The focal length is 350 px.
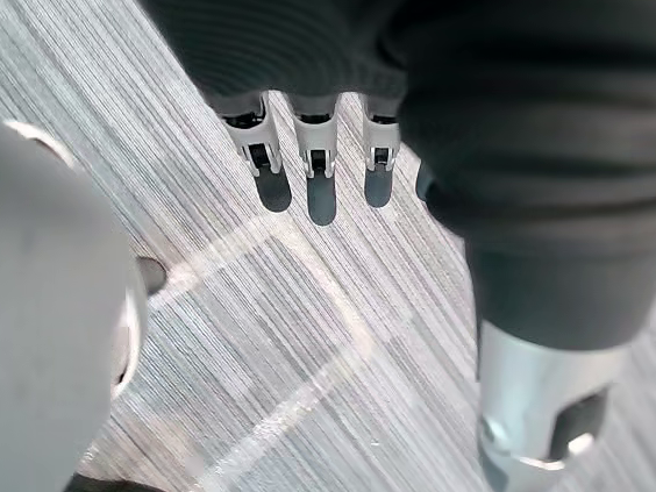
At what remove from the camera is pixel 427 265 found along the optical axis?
58.6 cm

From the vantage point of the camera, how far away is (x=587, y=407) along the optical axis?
0.205 ft

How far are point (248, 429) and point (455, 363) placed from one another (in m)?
0.350

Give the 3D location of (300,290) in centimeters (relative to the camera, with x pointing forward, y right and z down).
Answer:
(51.8, -4.0, 6.5)

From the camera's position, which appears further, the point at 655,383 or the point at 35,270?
the point at 655,383

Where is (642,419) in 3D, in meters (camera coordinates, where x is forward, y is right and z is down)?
(0.750, 0.722, 0.398)

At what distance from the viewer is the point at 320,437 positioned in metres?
0.506

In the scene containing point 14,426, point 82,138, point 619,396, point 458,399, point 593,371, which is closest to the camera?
point 593,371

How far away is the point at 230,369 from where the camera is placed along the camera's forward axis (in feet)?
1.584

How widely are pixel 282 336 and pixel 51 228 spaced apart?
0.372m

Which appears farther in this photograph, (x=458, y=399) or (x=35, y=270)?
(x=458, y=399)

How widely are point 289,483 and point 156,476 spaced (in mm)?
175

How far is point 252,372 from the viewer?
0.490 m

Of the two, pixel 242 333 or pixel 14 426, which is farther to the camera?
pixel 242 333

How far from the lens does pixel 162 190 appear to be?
0.477 metres

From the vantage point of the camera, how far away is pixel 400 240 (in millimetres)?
576

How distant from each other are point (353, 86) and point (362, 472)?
0.588 metres

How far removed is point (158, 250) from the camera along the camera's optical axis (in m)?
0.468

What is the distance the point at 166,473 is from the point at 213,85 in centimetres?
52.9

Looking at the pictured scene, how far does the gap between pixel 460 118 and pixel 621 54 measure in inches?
0.77

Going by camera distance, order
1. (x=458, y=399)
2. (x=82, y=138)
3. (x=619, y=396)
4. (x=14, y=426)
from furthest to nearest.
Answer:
(x=619, y=396) > (x=458, y=399) > (x=82, y=138) > (x=14, y=426)

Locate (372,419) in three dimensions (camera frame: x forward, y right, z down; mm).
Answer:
(530, 70, 269)

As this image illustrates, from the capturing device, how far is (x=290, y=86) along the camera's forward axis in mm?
72
